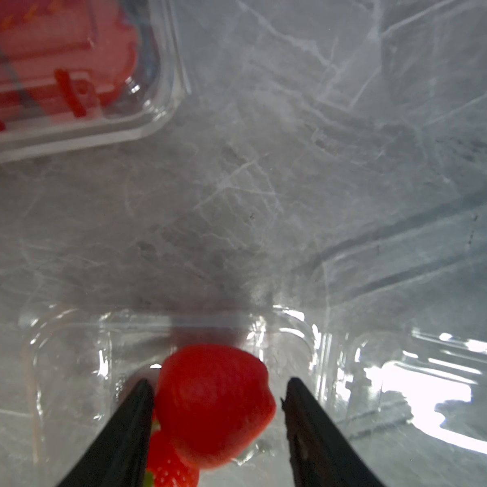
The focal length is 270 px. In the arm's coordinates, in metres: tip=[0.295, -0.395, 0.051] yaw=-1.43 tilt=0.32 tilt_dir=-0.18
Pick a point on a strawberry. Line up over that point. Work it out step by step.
Strawberry: at (215, 404)
Spot straight below the gripper: (221, 393)
Gap right in the picture ≈ -0.002 m
Gap up in the picture ≈ 0.002 m
Picture right, in the arm's axes = (cos(yaw), sin(yaw)) = (cos(-1.43), sin(-1.43)) = (0.140, -0.990)
Picture up, in the arm's axes = (-sin(yaw), cos(yaw)) = (0.990, 0.140)
Move = gap right * picture right + gap up * picture up = -0.002 * (0.140, -0.990) + 0.002 * (0.990, 0.140) = (0.002, 0.002) m
Goal = tip + move = (0.295, -0.395) + (0.002, 0.002) = (0.297, -0.393) m
Distance to move = sqrt(0.002^2 + 0.002^2) = 0.003 m
Lined up before the move (within 0.02 m)? 0.003 < 0.02, so yes
